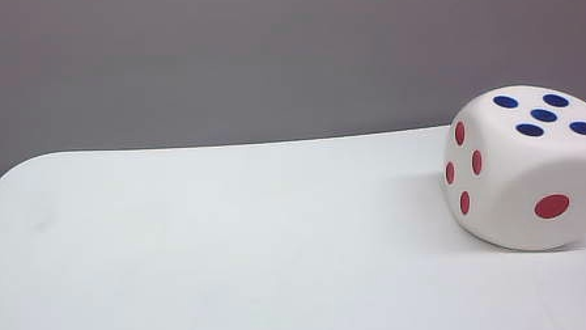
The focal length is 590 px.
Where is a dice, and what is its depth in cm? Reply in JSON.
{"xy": [535, 160], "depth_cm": 35.3}
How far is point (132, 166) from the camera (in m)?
0.478
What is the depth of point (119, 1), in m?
0.779
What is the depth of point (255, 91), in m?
0.893
